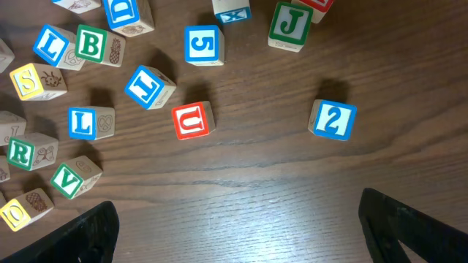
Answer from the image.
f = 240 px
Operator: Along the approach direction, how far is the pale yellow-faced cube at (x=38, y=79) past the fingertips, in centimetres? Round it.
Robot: ~16 centimetres
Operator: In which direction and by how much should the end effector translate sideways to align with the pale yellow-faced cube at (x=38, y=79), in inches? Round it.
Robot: left 7 inches
